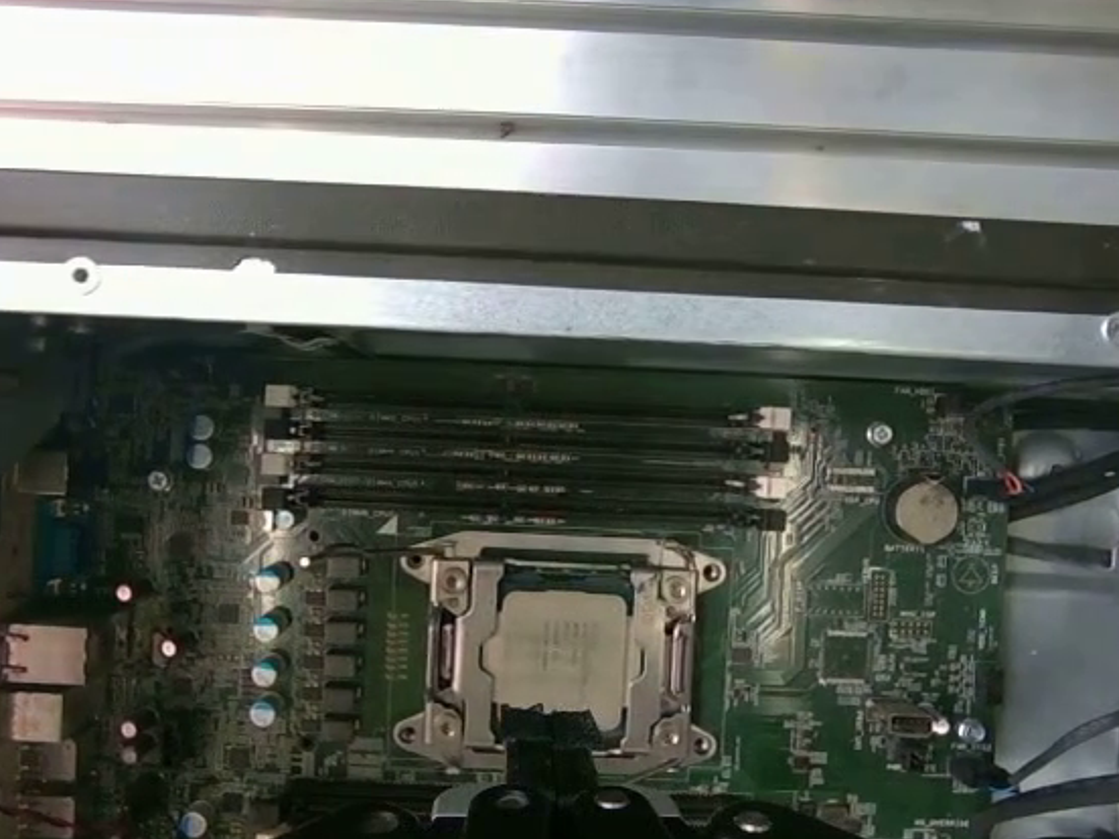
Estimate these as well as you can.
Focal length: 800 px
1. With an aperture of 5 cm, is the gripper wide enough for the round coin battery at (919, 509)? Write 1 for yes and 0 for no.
1
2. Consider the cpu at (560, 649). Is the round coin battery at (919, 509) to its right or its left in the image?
right
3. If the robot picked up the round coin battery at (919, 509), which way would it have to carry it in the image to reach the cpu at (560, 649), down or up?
down
